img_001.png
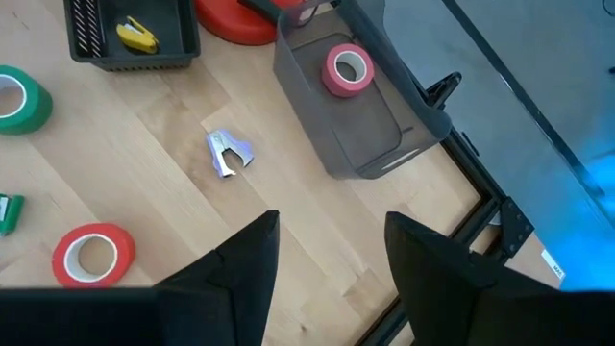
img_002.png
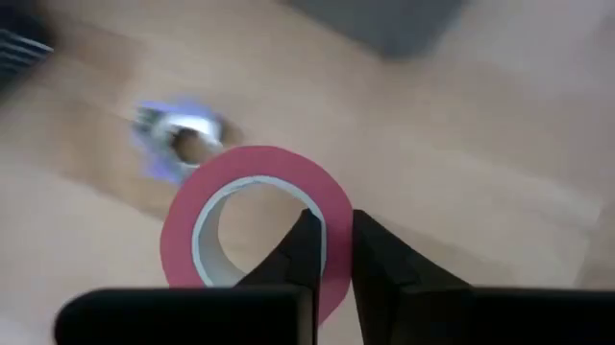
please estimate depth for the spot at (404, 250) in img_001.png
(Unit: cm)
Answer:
9.0 centimetres.
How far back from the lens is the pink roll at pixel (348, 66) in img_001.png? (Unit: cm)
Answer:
40.9 centimetres.
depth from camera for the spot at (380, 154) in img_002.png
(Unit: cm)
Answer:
17.6 centimetres.
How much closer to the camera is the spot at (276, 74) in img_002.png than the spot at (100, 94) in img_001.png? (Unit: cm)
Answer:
14.1 centimetres.
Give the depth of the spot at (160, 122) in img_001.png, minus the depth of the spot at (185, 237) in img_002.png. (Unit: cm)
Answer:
24.2 centimetres.
